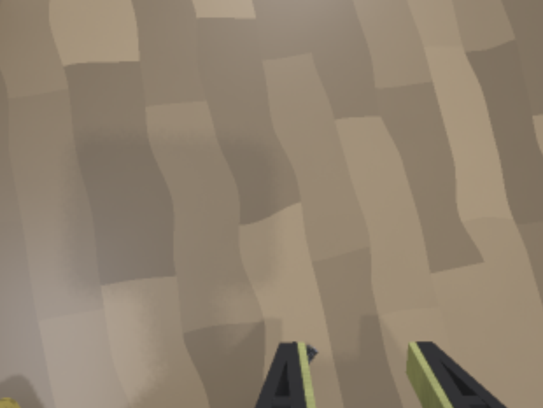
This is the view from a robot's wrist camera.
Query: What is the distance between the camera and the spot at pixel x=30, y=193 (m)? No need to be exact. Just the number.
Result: 0.15
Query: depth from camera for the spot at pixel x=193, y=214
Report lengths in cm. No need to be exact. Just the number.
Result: 16
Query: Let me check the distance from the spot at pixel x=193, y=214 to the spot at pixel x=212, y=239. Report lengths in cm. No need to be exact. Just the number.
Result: 1
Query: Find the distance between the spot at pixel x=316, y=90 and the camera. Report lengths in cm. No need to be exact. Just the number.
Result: 18
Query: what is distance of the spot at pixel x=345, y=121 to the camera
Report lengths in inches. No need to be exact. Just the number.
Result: 7
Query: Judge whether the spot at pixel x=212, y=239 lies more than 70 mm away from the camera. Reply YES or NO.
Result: YES
